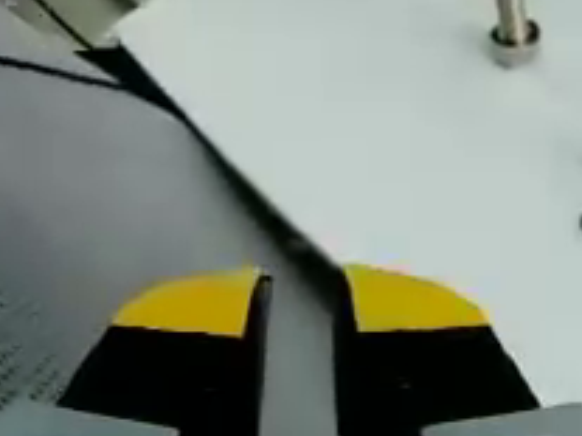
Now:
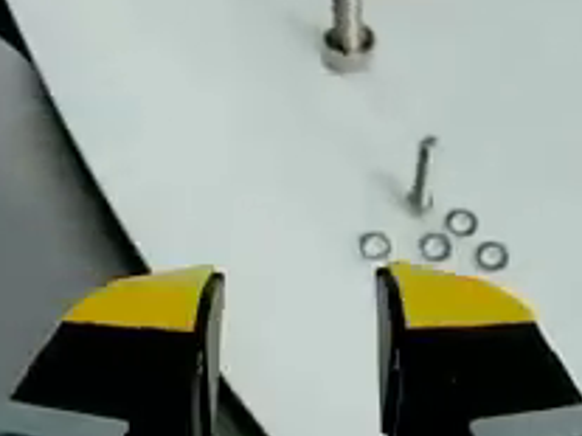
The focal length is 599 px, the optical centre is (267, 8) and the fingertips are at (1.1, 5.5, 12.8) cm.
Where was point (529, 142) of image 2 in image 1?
out of view
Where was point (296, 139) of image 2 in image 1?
[488, 137]
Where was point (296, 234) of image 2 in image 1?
[516, 228]
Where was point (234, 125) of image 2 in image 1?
[421, 137]
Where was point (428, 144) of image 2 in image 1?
out of view
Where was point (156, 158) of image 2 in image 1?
[341, 186]
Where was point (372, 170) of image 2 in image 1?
[574, 150]
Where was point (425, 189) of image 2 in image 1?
out of view
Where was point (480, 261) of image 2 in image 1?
out of view
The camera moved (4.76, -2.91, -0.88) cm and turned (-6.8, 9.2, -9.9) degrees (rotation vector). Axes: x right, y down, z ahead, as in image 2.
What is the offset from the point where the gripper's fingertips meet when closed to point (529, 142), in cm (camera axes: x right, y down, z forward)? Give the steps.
In image 1: out of view, so can't triangulate
Depth by eye ≈ 34.5 cm
Right of the camera ≈ 16.5 cm
Down from the camera ≈ 8.4 cm
Offset = (right, down, depth) − fingertips = (16.5, 8.4, 34.5) − (1.1, 5.5, 12.8) = (15.4, 2.9, 21.7) cm
Would the fingertips close on that exact spot? no
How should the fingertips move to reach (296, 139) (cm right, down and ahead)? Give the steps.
In image 1: (488, 137)
Lens distortion: too large to triangulate
Depth by eye ≈ 37.3 cm
Right of the camera = (x − centre x) × depth / focal length = (296 − 267) × 37.3 / 599 = 1.8 cm
Down from the camera = (y − centre y) × depth / focal length = (139 − 8) × 37.3 / 599 = 8.2 cm
Offset = (right, down, depth) − fingertips = (1.8, 8.2, 37.3) − (1.1, 5.5, 12.8) = (0.7, 2.7, 24.5) cm
Would the fingertips close on that exact spot? no
